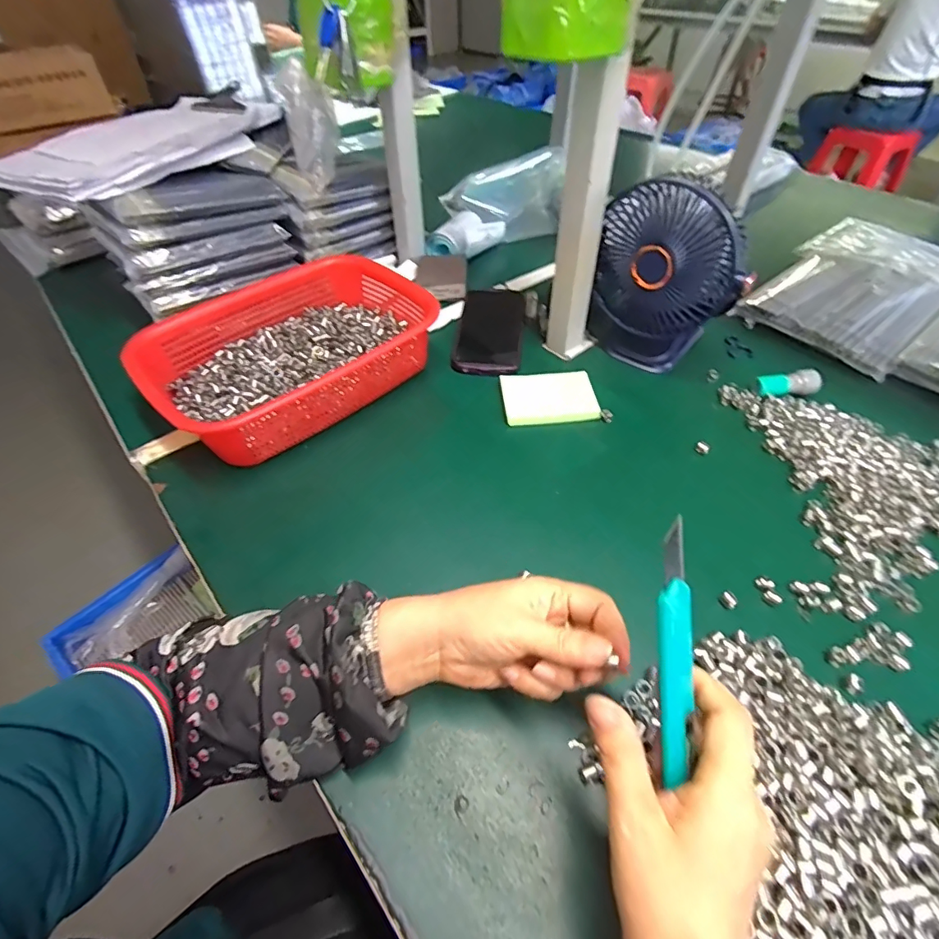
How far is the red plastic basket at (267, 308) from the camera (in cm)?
52.3
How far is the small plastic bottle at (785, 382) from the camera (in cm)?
51.0
